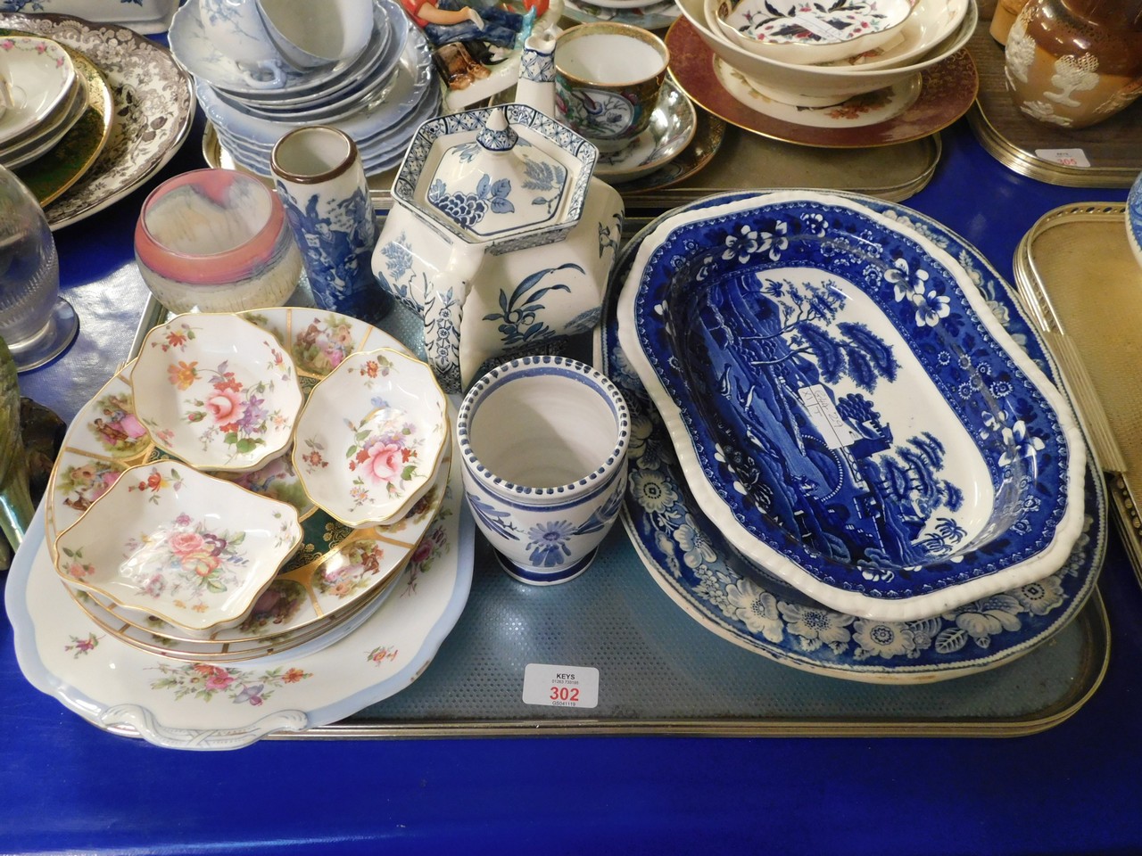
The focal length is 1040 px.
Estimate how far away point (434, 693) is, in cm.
53.1
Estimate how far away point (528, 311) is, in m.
0.559
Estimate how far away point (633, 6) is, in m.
0.843
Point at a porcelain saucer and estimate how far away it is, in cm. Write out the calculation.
Position in the image: (837, 119)
Edge pixels: (675, 80), (965, 112)
Apparent size = √((965 - 675)² + (112 - 80)²) = 292 px
Physical size ≈ 21.6 cm
Distance from the camera = focal length × physical size / apparent size = 1040 × 21.6 / 292 = 76.9 cm
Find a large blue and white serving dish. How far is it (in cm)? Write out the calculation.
Position in the image: (851, 407)
Edge pixels: (656, 232), (1049, 574)
Apparent size = √((1049 - 656)² + (574 - 232)²) = 521 px
Physical size ≈ 30.1 cm
Distance from the camera = focal length × physical size / apparent size = 1040 × 30.1 / 521 = 60.1 cm
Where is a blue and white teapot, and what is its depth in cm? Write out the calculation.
Position in the image: (498, 236)
Edge pixels: (466, 387), (525, 106)
Apparent size = √((525 - 466)² + (387 - 106)²) = 287 px
Physical size ≈ 15.2 cm
Distance from the camera = focal length × physical size / apparent size = 1040 × 15.2 / 287 = 55.1 cm
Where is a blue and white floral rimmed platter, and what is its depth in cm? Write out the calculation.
Position in the image: (795, 612)
Edge pixels: (631, 461), (1063, 626)
Apparent size = √((1063 - 631)² + (626 - 461)²) = 462 px
Physical size ≈ 23.2 cm
Distance from the camera = focal length × physical size / apparent size = 1040 × 23.2 / 462 = 52.2 cm
